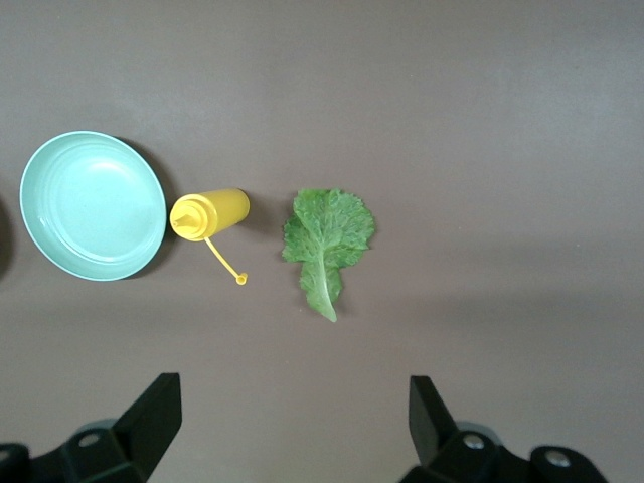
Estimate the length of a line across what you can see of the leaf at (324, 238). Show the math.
Real span ≈ 13.8 cm
Opposite edges: (302, 288), (345, 192)
Apparent span = √((345 − 302)² + (288 − 192)²) = 105 px
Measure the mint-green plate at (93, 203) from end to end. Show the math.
Real span ≈ 19.8 cm
Opposite edges: (37, 150), (148, 261)
Apparent span = √((148 − 37)² + (261 − 150)²) = 157 px
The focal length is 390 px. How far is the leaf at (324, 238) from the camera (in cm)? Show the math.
Distance from the camera = focal length × real span / apparent span = 390 × 13.8 / 105 = 51.3 cm
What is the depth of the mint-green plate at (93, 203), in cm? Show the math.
Distance from the camera = focal length × real span / apparent span = 390 × 19.8 / 157 = 49.2 cm
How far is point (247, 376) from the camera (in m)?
0.576
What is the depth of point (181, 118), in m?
0.504
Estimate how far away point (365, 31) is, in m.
0.470
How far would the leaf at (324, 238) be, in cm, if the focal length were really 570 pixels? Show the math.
Distance from the camera = focal length × real span / apparent span = 570 × 13.8 / 105 = 74.9 cm
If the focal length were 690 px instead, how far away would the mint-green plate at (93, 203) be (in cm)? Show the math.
Distance from the camera = focal length × real span / apparent span = 690 × 19.8 / 157 = 87.0 cm
